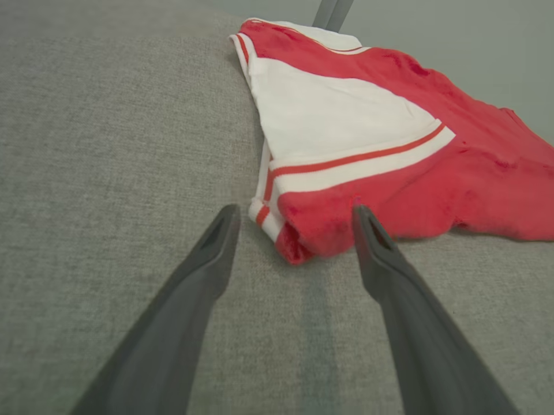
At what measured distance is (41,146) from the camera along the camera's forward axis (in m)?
0.118

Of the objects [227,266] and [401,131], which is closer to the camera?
[227,266]

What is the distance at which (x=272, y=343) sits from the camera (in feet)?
0.341

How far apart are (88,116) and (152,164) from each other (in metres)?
0.042

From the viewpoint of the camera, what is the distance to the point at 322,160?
0.134 m

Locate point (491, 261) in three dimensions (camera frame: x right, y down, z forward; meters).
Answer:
(0.132, 0.034, 0.166)

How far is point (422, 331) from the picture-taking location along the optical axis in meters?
0.061

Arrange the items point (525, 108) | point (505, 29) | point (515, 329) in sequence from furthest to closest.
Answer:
point (525, 108), point (505, 29), point (515, 329)

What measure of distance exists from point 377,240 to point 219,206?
0.235 ft

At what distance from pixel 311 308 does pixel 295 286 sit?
1.0 centimetres

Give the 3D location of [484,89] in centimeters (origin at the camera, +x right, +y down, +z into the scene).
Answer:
(59.3, -33.9, 75.1)

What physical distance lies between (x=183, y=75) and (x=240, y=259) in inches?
5.04

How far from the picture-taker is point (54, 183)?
111mm

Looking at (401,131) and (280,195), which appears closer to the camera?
(280,195)

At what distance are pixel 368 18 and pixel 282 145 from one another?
0.616m

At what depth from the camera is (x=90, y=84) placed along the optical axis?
0.147 metres

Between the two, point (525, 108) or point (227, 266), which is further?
point (525, 108)

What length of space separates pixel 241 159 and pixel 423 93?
240mm

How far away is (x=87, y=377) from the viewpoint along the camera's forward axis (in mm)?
83

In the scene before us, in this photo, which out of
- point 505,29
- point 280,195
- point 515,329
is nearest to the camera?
point 280,195

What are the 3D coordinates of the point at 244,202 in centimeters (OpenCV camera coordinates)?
(-1.5, -0.3, 13.3)

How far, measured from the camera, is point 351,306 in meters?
0.122

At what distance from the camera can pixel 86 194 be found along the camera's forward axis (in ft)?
0.368
